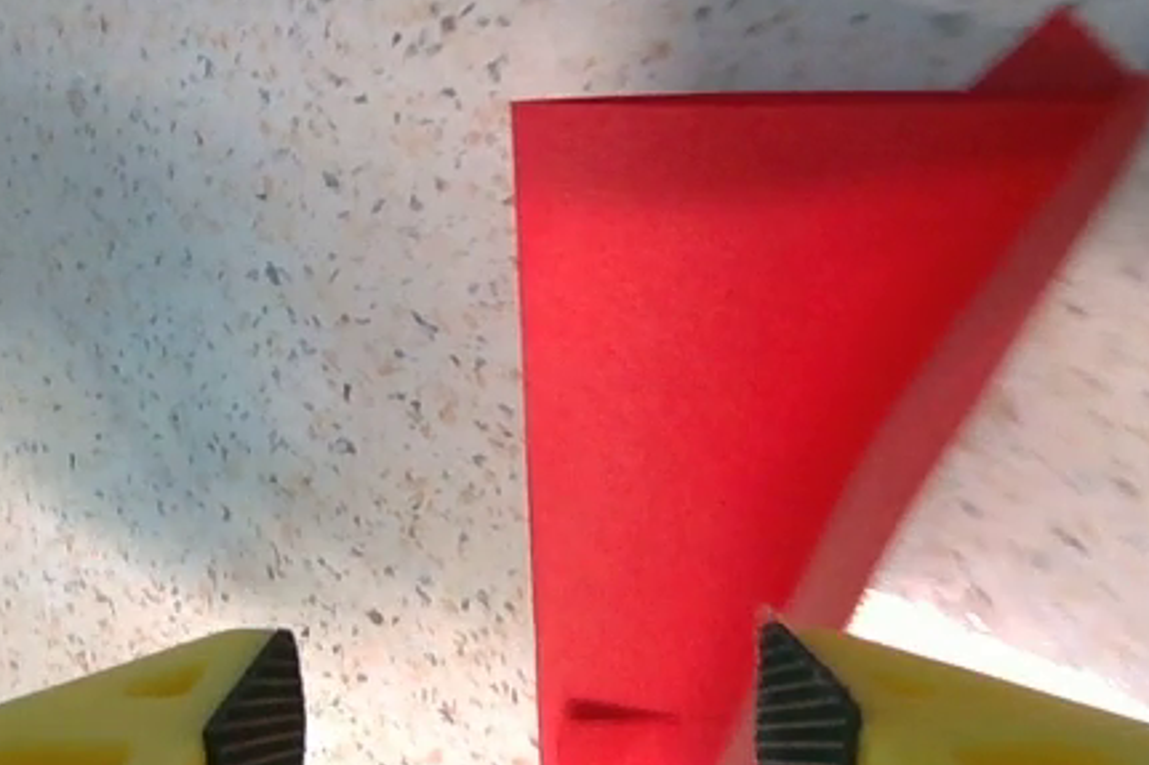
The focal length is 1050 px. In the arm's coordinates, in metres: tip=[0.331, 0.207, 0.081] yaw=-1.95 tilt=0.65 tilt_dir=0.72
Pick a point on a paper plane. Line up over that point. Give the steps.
Paper plane: at (755, 417)
Going straight down, the gripper lands at: (814, 446)
Error right in the picture ≈ -0.010 m
Error up in the picture ≈ 0.004 m
Picture right, in the arm's axes = (cos(yaw), sin(yaw)) = (cos(-1.95), sin(-1.95)) = (-0.370, -0.929)
Picture up, in the arm's axes = (-sin(yaw), cos(yaw)) = (0.929, -0.370)
Move = error right × picture right + error up × picture up = -0.010 × (-0.370, -0.929) + 0.004 × (0.929, -0.370) = (0.007, 0.008) m
Goal = tip + move = (0.331, 0.207) + (0.007, 0.008) = (0.338, 0.215) m
Distance to move = √(0.007² + 0.008²) = 0.011 m
Lined up before moving (within 0.02 m)? 0.011 < 0.02, so yes
